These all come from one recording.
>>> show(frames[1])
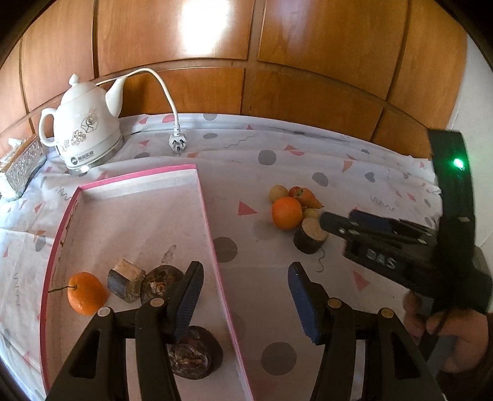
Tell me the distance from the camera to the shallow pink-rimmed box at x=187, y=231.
19.7 cm
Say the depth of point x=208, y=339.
11.0 cm
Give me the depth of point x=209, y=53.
28.1 cm
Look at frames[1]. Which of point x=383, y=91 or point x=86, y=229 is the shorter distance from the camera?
point x=86, y=229
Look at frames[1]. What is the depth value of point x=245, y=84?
34.7 cm
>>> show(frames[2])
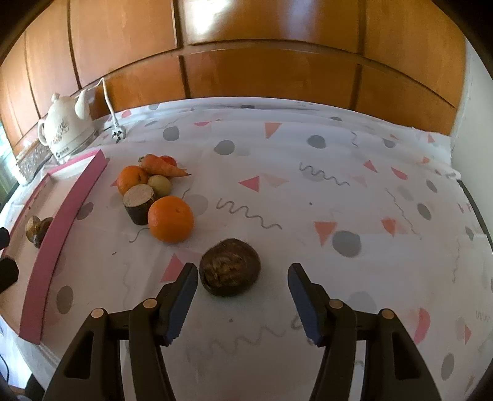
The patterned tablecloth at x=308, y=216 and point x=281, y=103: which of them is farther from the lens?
point x=281, y=103
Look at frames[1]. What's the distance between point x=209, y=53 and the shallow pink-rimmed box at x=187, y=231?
36.2 cm
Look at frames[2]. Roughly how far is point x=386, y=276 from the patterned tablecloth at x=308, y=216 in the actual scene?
9.6 cm
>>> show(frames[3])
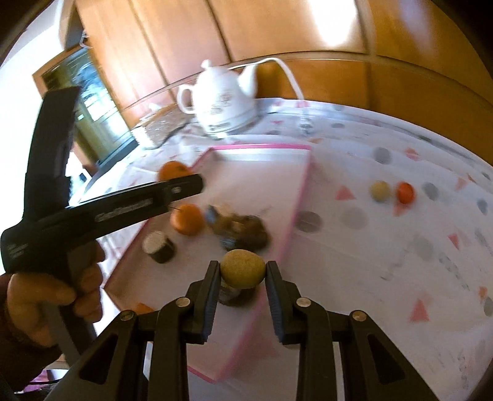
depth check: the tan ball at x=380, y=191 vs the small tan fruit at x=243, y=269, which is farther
the tan ball
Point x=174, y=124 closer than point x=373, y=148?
no
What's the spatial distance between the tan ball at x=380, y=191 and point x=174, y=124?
62.3 cm
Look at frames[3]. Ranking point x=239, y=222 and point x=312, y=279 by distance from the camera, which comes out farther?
point x=239, y=222
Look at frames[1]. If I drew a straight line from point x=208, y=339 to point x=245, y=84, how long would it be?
44.5 cm
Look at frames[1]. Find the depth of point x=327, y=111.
39.0 cm
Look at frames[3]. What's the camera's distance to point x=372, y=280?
14.2 cm
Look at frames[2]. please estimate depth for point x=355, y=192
19.4 cm
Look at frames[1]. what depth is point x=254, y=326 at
14.2 cm
